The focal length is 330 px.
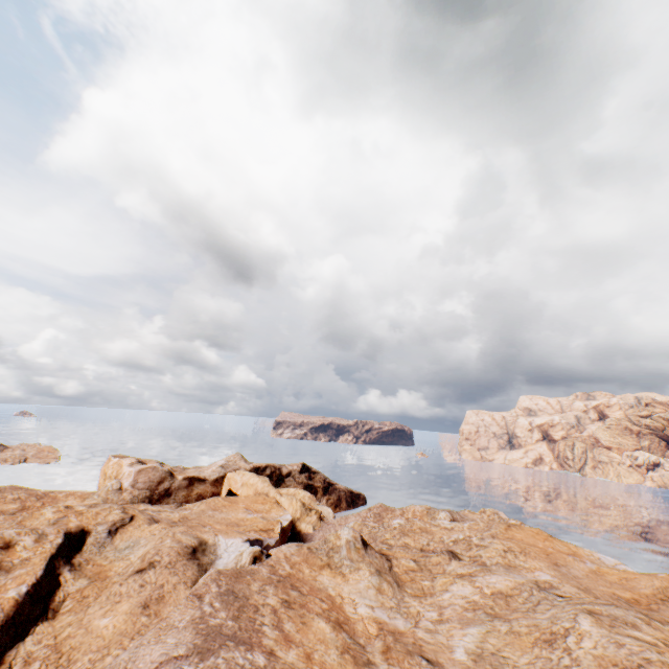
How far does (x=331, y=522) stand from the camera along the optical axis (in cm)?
4806

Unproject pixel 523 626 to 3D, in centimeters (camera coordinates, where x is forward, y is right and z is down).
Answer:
(1825, 1029, 1594)

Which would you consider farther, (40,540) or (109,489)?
(109,489)

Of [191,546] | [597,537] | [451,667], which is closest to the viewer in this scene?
[451,667]

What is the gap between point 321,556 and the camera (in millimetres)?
25406

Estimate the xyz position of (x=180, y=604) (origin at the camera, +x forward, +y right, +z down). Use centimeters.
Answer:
(1761, -812, 1423)

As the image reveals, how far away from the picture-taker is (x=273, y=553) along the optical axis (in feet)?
81.6

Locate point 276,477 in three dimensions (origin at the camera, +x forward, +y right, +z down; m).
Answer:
(66.88, -11.60, 28.53)

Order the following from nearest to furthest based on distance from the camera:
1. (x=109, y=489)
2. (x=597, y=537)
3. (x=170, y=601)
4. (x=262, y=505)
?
(x=170, y=601)
(x=262, y=505)
(x=109, y=489)
(x=597, y=537)

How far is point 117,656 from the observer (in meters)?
15.7

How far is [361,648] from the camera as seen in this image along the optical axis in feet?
55.5

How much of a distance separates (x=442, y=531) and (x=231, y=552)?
2271 cm

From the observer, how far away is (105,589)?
22453mm

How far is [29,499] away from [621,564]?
221ft

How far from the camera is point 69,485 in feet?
246

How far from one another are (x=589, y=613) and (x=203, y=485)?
52.6m

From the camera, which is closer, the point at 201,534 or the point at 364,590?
the point at 364,590

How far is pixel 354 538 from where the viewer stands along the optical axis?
26.2 meters

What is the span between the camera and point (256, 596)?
61.8ft

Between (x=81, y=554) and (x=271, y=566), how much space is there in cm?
1592

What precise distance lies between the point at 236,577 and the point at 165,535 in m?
8.91

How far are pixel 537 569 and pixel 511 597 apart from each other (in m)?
6.04

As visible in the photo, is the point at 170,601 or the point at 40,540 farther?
the point at 40,540
